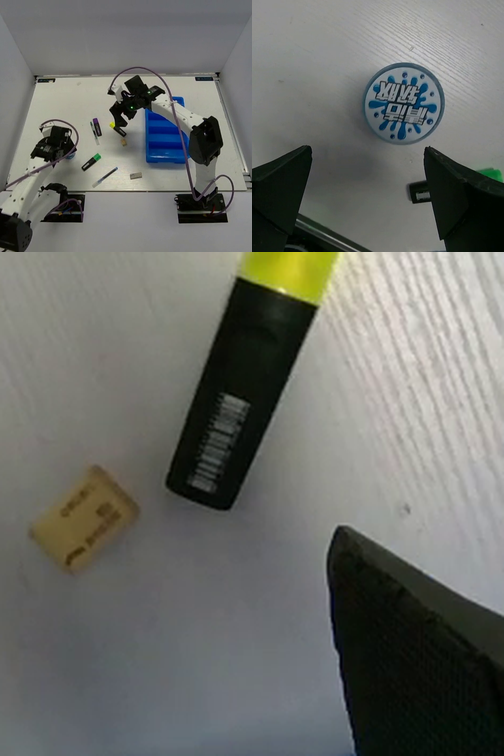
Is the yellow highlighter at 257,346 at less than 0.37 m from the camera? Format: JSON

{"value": true}

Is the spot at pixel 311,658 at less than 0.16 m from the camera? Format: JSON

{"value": false}

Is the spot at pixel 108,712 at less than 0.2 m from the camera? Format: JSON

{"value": false}

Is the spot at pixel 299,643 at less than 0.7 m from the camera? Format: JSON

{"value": true}

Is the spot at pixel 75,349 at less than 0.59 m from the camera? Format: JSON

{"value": true}

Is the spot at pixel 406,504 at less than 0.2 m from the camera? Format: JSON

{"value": false}

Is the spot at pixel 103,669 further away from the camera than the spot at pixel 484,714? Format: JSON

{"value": true}

